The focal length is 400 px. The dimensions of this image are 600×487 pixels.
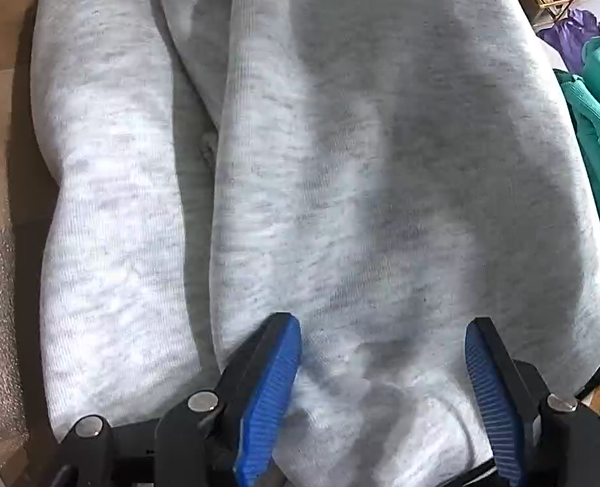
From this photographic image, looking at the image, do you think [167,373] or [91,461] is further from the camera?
[167,373]

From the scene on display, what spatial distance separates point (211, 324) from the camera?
0.352 ft

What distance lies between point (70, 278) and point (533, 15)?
144.9 cm

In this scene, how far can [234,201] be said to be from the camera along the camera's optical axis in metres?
0.107

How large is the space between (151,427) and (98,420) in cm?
1.3

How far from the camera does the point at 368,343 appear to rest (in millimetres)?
119

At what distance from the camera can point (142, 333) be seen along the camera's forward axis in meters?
0.102

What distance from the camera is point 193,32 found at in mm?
120

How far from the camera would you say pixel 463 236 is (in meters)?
0.118

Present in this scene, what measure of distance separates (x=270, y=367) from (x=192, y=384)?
0.029m

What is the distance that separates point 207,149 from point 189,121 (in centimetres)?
1.2

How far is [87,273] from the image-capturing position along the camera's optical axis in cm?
9.4

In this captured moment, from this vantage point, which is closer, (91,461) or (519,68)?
(91,461)

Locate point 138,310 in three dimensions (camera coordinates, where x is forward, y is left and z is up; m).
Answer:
(0.103, 0.044, -0.018)

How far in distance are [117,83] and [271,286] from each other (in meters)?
0.078

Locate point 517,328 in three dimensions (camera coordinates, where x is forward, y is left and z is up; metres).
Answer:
(0.118, -0.070, -0.029)

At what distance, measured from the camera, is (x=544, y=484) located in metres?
0.056

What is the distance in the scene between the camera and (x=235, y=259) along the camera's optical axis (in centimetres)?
10.6

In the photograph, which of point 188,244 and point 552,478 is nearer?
point 552,478

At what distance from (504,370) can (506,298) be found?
0.134ft

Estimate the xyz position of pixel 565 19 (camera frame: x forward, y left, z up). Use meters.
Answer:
(0.955, -0.830, 0.740)
